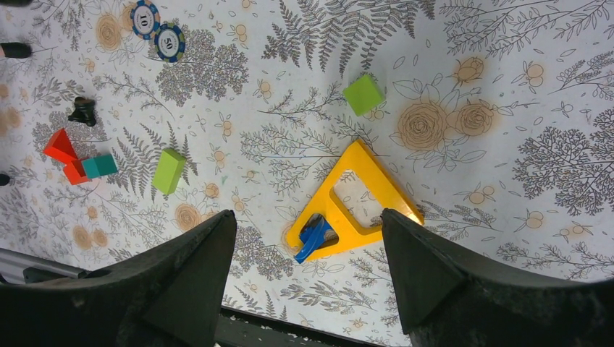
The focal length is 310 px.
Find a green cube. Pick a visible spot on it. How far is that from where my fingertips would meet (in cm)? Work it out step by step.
Where the fingertips would meet: at (308, 215), depth: about 14.9 cm
Green cube: at (363, 94), depth: about 25.7 cm
Ahead = object depth - fingertip depth = 25.7 - 14.9 = 10.8 cm
Right of the fingertips: about 4.5 cm
Down from the fingertips: about -8.6 cm
Total distance = sqrt(ahead^2 + right^2 + down^2) = sqrt(10.8^2 + 4.5^2 + (-8.6)^2) = 14.5 cm
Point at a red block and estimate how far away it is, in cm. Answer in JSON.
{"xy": [58, 150], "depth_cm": 41.5}
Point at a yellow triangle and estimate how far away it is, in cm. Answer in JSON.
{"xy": [357, 160], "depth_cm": 28.1}
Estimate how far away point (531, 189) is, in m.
0.252
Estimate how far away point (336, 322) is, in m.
0.348
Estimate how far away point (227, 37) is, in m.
0.312
